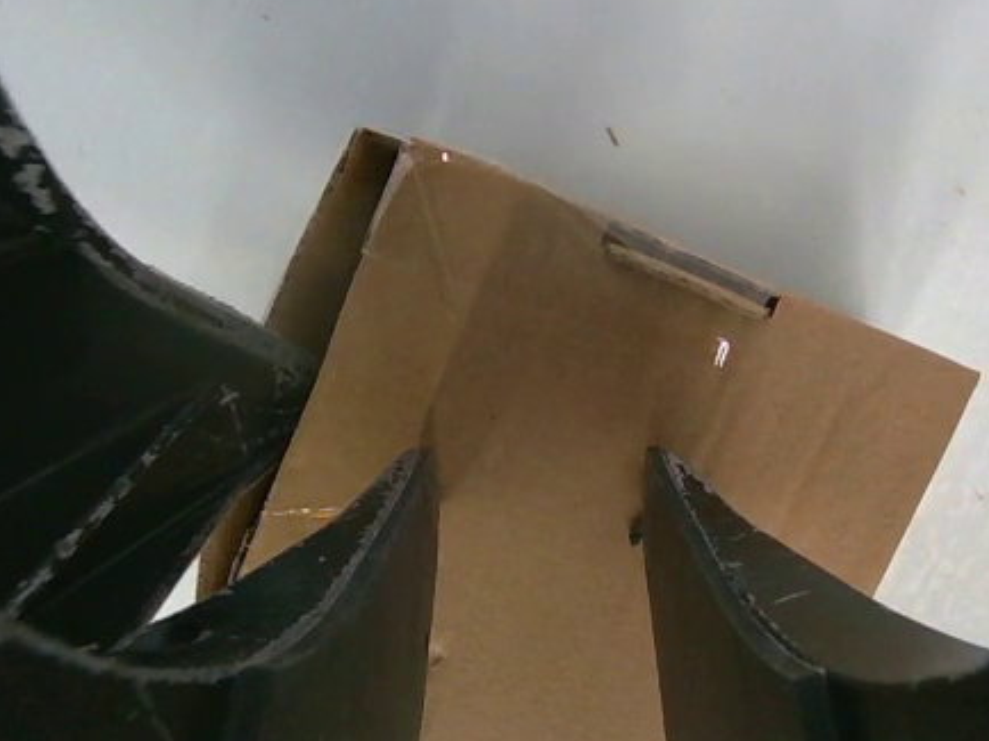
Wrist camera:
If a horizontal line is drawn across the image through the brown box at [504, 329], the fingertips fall below it.
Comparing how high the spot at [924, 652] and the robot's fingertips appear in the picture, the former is lower.
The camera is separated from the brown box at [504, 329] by 5.5 inches.
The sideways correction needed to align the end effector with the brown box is 0.2 inches to the left.
